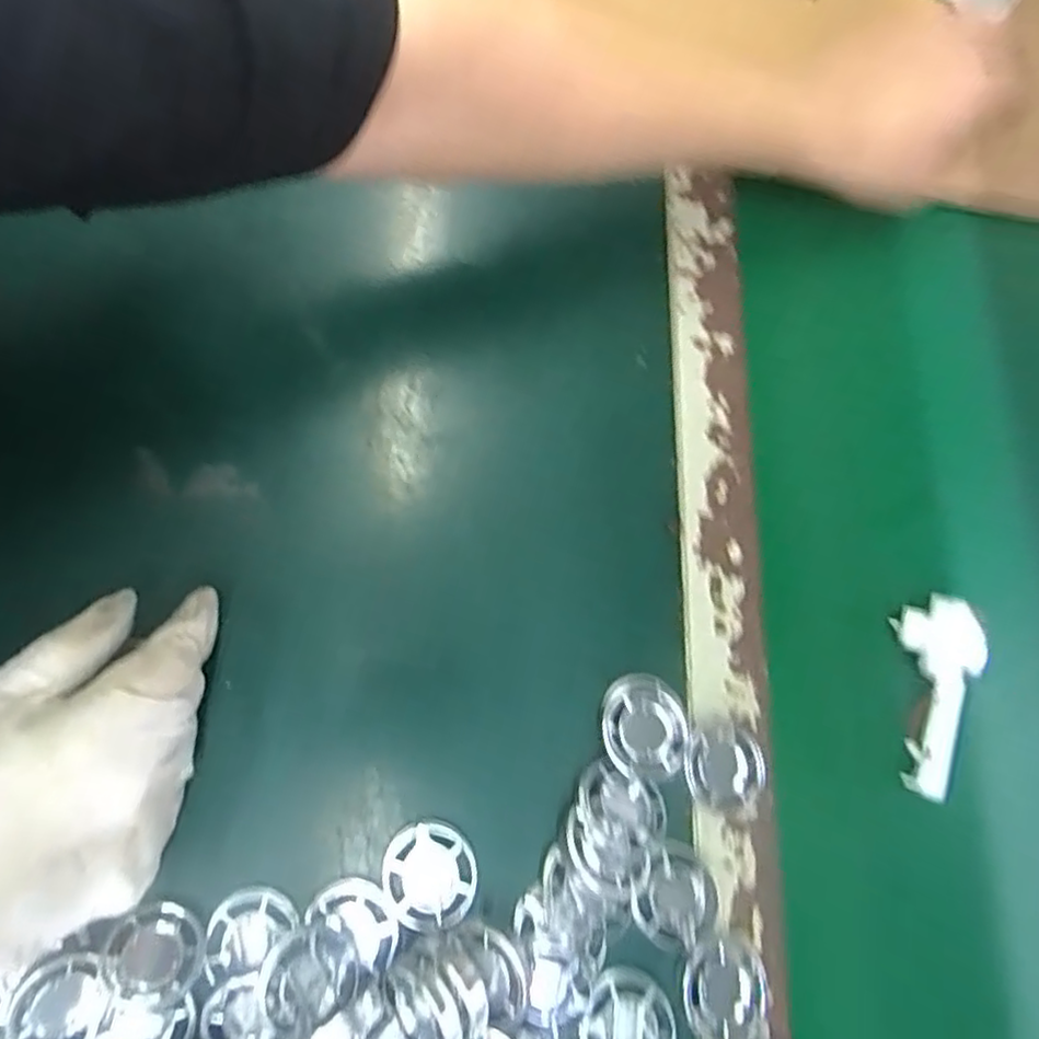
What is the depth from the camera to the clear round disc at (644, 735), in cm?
33.2
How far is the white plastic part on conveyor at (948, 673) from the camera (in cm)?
35.0
